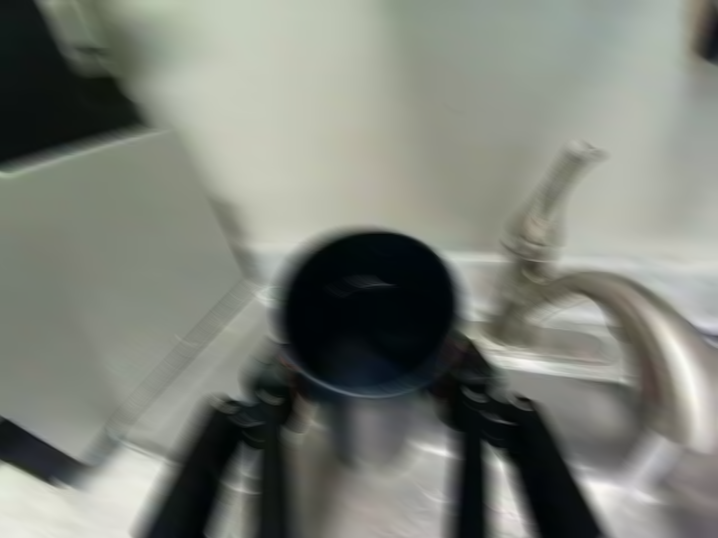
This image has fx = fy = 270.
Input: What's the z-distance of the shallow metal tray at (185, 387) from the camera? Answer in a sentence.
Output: Measured from the camera, the shallow metal tray at (185, 387) is 0.404 metres away.
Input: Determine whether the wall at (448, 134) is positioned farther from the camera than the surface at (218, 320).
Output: nope
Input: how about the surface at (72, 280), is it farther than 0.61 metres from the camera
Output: nope
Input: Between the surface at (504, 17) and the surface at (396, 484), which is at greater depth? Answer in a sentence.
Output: Depth comparison of the surface at (504, 17) and the surface at (396, 484): the farther is the surface at (396, 484).
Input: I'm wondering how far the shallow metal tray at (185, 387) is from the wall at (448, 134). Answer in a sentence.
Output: The Euclidean distance from the wall at (448, 134) to the shallow metal tray at (185, 387) measures 0.528 metres.
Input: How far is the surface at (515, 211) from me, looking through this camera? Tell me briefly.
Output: The depth of the surface at (515, 211) is 0.400 metres.
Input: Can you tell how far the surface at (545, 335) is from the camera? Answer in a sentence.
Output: Looking through the camera, the surface at (545, 335) is about 0.396 metres away.
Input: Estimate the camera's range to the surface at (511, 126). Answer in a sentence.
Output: Looking through the camera, the surface at (511, 126) is about 0.340 metres away.
